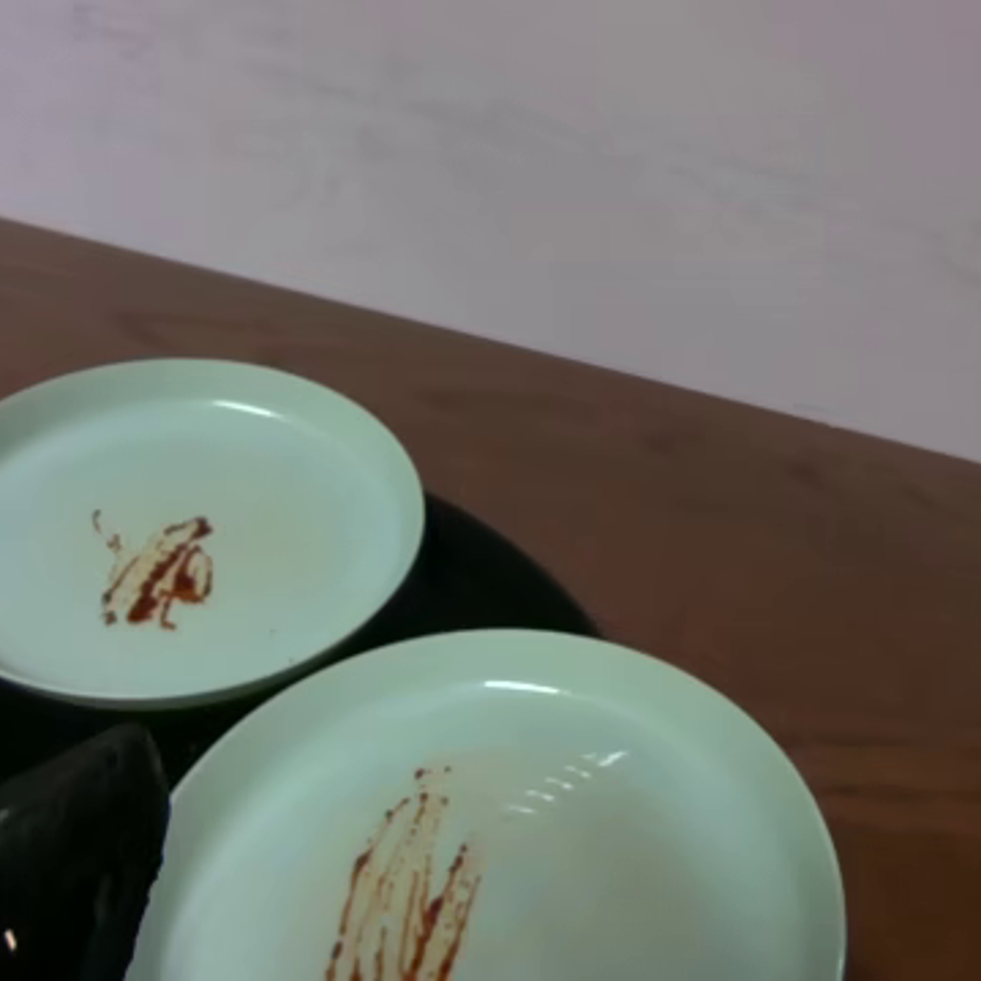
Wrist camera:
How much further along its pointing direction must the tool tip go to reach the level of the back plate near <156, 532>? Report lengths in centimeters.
24 cm
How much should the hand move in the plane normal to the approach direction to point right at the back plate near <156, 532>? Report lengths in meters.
0.18 m left / 0.09 m down
